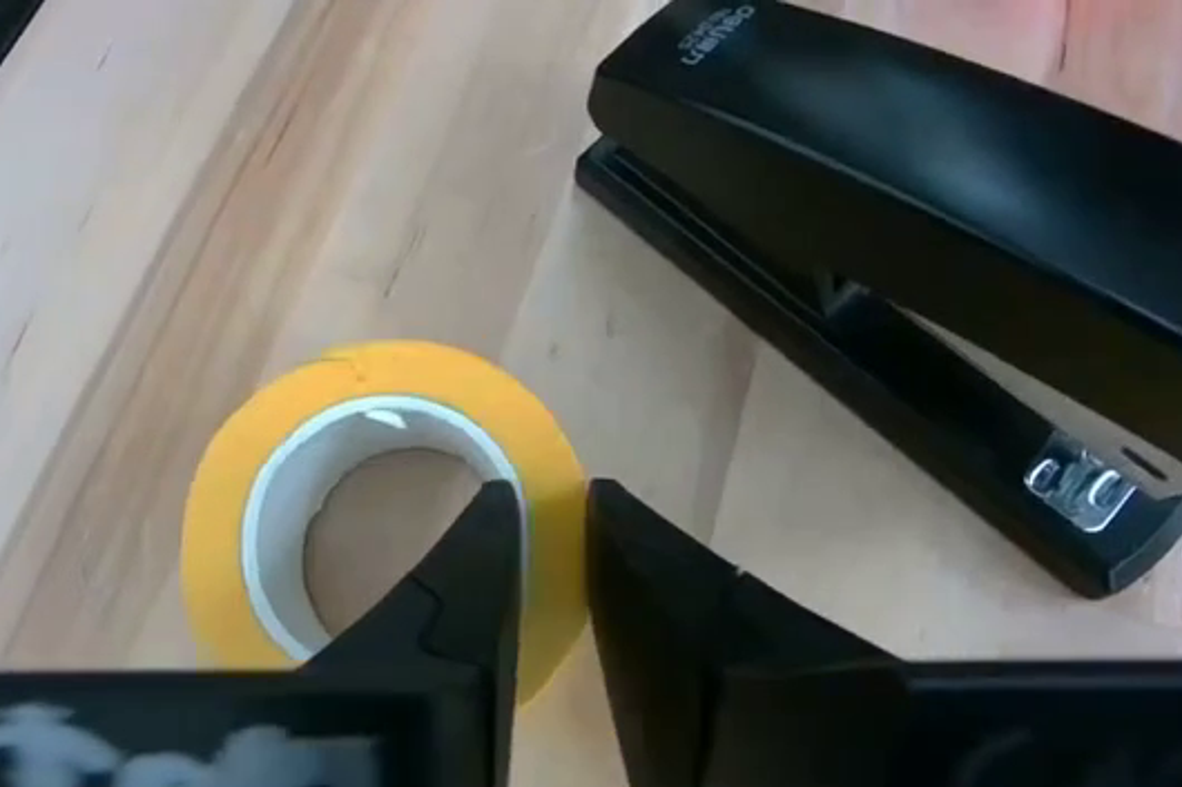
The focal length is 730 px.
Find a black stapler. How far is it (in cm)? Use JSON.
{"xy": [937, 224], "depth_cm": 8.8}
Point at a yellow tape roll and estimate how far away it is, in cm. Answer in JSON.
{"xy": [389, 397], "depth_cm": 11.0}
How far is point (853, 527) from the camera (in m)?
0.118
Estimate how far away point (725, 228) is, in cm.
12.9
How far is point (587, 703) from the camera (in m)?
0.113
